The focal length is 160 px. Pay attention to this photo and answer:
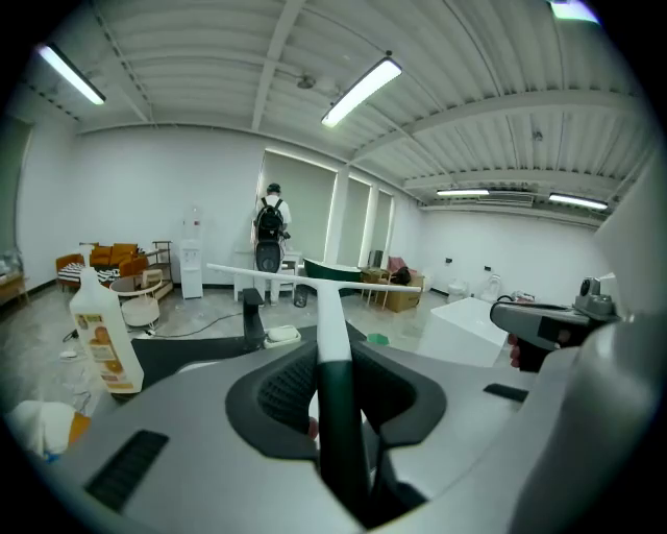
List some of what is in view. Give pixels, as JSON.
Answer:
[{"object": "blade", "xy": [273, 274]}, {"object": "handle", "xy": [331, 344]}]

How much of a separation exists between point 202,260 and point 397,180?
5194mm

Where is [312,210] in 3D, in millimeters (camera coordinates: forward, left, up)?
(3461, 464, 1246)

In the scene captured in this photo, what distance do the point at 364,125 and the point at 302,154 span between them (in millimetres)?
1439

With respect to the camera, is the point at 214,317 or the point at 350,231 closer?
the point at 214,317

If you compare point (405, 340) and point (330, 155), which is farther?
point (330, 155)

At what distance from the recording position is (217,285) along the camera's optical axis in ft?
8.648

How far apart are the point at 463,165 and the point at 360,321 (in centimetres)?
392.1

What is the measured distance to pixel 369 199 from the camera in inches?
164.94

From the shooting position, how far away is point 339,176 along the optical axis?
3.543 m

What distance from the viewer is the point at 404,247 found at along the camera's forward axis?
526.9 centimetres

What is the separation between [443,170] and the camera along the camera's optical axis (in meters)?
2.737

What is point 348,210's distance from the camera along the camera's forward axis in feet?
12.793

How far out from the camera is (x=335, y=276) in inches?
123.41

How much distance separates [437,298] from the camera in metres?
4.236

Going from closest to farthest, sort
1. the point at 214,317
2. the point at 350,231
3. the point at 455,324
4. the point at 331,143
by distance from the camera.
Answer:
the point at 455,324, the point at 214,317, the point at 331,143, the point at 350,231

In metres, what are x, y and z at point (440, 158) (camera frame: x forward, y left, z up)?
(2.563, -2.257, 2.247)

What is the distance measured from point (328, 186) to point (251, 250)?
2375mm
